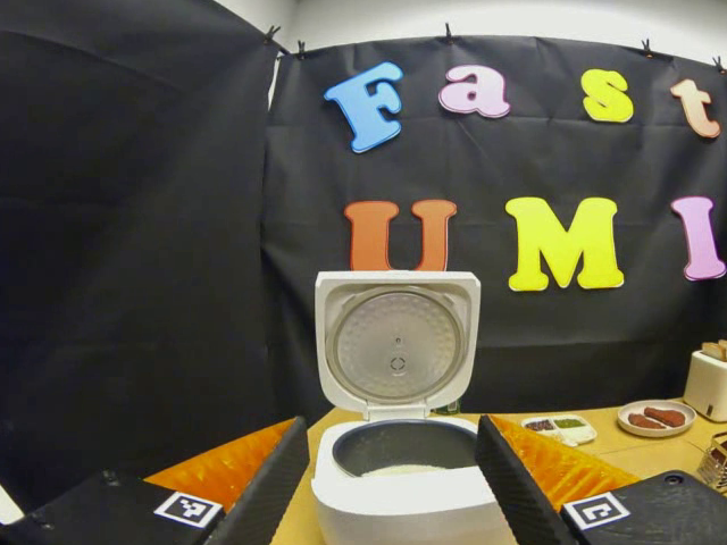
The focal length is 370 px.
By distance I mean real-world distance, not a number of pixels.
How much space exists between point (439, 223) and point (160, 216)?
715 mm

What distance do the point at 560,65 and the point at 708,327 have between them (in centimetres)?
107.3

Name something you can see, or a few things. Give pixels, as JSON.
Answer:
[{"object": "rice cooker", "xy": [410, 509]}, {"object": "wire chopstick holder", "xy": [724, 464]}]

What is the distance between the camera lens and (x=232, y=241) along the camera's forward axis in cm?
92.7

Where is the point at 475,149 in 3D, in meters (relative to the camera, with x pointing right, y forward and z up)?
(0.317, 0.958, 0.406)

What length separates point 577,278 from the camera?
0.865 m

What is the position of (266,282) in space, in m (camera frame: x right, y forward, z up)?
(-0.286, 1.041, -0.033)

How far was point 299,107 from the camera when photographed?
1071 millimetres

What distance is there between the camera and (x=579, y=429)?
581 mm

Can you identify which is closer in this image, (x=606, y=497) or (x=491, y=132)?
(x=606, y=497)

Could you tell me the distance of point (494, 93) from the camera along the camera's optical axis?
948mm

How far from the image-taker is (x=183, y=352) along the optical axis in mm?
770

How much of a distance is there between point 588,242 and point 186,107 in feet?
3.802

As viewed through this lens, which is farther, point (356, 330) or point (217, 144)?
point (217, 144)

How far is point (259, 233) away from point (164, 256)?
33.5cm

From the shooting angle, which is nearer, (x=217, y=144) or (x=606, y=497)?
(x=606, y=497)

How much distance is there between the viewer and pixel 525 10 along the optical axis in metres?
1.059

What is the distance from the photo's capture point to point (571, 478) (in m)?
0.079
